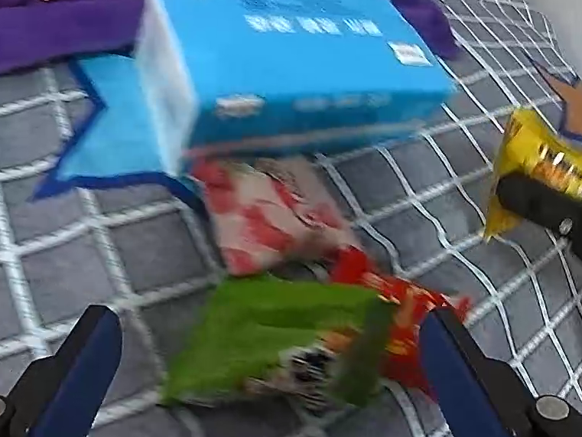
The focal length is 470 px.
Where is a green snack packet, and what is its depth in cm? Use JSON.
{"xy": [310, 343], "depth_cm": 13.9}
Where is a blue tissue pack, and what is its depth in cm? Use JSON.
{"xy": [242, 70], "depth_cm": 19.5}
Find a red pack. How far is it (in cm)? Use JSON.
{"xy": [352, 270], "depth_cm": 20.5}
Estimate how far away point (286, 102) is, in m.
0.202
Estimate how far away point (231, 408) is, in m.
0.164
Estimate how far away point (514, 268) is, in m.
0.247
